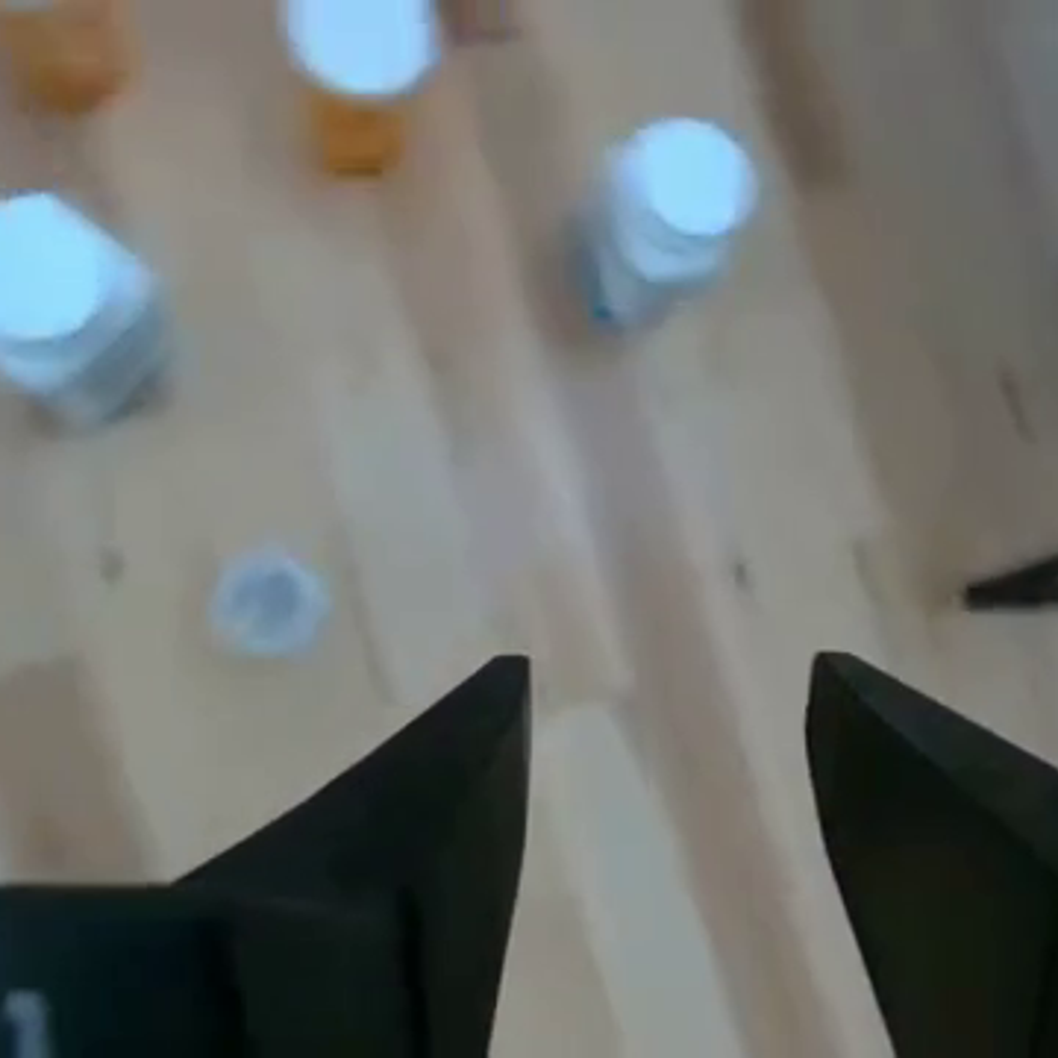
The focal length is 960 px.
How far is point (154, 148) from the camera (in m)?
0.34
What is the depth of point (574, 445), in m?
0.37
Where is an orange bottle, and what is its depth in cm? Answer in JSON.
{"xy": [57, 45], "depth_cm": 31.3}
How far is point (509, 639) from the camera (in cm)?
35.9
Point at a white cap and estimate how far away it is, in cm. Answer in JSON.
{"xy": [365, 42], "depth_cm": 29.3}
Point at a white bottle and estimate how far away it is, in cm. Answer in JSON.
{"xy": [51, 292], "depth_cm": 25.0}
